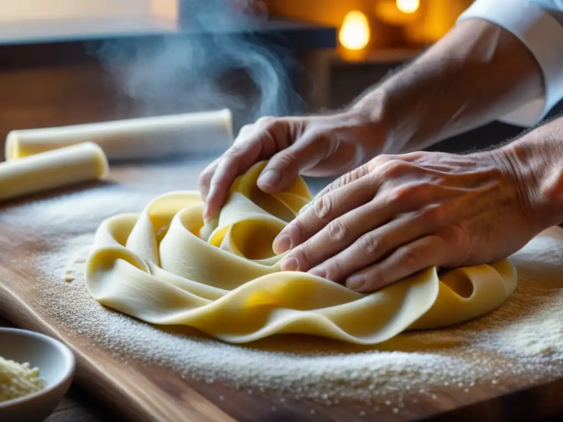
max dimension of the fresh pasta dough @ (254, 280): 11.0 inches.
